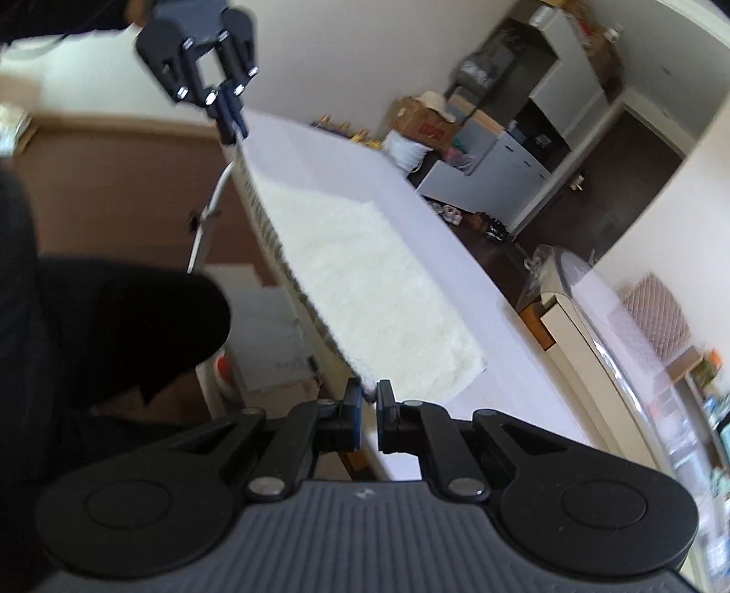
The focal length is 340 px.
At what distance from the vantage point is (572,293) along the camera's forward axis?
47.2cm

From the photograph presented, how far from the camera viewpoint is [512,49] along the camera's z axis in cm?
186.0

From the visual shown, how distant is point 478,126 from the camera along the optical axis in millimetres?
2289

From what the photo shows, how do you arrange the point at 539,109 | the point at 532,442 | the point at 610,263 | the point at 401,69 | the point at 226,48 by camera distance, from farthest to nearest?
the point at 539,109, the point at 401,69, the point at 610,263, the point at 226,48, the point at 532,442

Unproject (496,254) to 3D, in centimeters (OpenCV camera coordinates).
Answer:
(117.4, -50.2, 287.3)

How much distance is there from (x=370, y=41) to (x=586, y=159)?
8.580 ft

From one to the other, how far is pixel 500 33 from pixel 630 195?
78.65 inches

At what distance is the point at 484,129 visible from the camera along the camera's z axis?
7.421 ft

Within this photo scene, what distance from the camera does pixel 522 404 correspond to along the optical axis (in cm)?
36.0

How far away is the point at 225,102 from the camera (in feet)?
0.796

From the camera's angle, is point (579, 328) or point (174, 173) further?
point (174, 173)

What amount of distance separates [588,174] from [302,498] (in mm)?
3883

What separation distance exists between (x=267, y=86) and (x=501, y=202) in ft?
7.724

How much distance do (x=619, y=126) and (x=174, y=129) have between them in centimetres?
394.3

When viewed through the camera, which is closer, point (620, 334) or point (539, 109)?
point (620, 334)

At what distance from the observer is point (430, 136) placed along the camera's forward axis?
2.031 meters

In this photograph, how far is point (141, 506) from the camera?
42 millimetres

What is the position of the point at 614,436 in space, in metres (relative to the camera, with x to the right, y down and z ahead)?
(0.392, 0.199, 0.402)

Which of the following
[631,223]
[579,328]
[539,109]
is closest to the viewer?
[579,328]

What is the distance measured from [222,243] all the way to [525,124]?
284.7 cm

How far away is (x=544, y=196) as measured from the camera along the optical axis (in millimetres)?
3084

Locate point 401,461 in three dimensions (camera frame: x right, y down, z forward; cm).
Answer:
(2.6, 10.9, 22.8)
